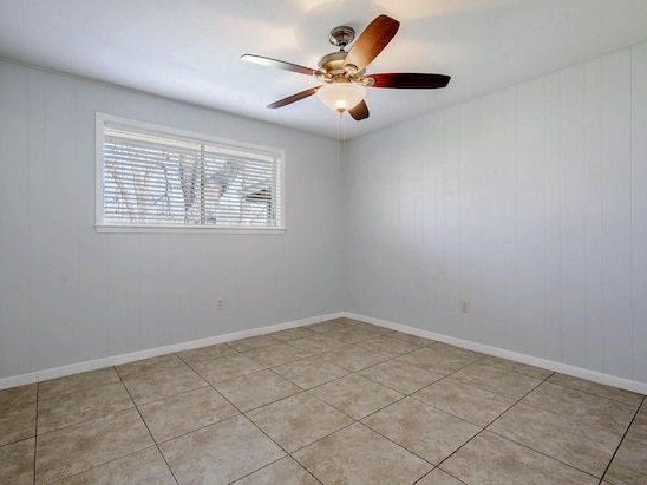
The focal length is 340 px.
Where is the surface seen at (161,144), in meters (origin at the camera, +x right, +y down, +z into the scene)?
(-1.58, -0.95, 3.19)

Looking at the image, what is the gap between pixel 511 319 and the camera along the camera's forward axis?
3.24m

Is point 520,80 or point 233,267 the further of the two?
point 233,267

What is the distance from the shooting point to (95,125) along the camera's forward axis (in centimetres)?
280

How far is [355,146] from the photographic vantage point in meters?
4.67

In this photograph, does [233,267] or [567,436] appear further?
[233,267]

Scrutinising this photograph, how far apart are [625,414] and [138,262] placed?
12.6 ft

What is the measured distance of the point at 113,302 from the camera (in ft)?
9.55

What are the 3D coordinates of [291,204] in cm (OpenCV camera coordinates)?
(-42, -48, 424)

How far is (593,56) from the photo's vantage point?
2679mm

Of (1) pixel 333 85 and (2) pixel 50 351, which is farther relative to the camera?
(2) pixel 50 351

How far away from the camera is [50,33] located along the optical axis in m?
2.16

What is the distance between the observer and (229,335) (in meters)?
3.66

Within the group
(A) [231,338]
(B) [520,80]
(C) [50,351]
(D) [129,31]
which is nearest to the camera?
(D) [129,31]

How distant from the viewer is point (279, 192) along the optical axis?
13.6 ft

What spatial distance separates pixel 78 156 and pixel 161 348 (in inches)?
73.4

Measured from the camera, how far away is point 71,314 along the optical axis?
270 centimetres

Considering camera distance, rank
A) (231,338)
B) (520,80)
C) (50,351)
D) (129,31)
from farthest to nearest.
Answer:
(231,338), (520,80), (50,351), (129,31)

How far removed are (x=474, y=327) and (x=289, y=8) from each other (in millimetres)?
3203

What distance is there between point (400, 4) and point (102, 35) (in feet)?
6.44

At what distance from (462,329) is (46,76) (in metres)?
4.39

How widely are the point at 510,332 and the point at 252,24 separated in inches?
131

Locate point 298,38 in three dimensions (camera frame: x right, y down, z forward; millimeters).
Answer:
(-178, -1399, 2300)
